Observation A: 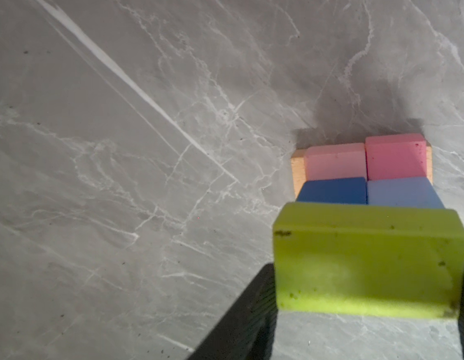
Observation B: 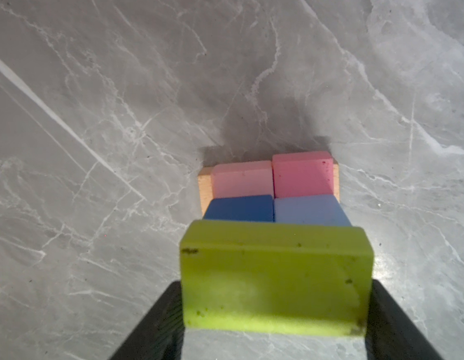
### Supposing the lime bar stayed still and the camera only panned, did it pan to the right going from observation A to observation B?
Yes.

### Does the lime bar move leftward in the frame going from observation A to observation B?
Yes.

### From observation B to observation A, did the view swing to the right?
No.

